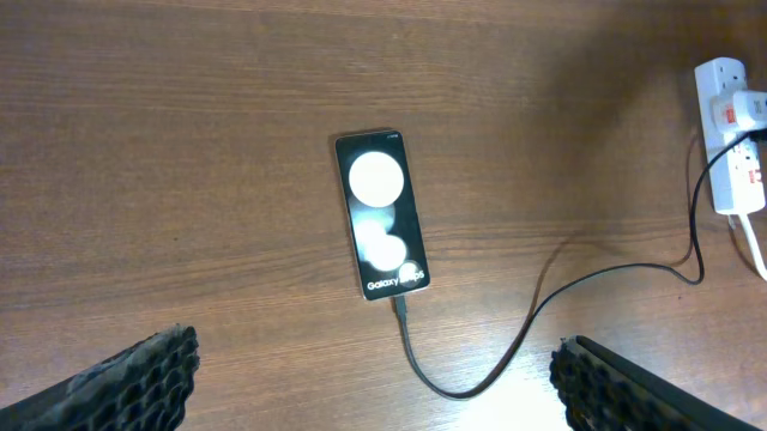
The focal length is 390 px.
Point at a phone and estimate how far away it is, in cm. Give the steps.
Pixel: (390, 250)
Edges: (367, 133), (397, 293)
Apparent size = sqrt((397 - 367)**2 + (293 - 133)**2) = 163 px
Physical size ~ 16.5 cm
Distance = focal length * physical size / apparent size = 390 * 16.5 / 163 = 39.5 cm
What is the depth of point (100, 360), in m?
0.33
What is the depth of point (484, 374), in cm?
41.3
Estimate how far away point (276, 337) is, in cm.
36.5
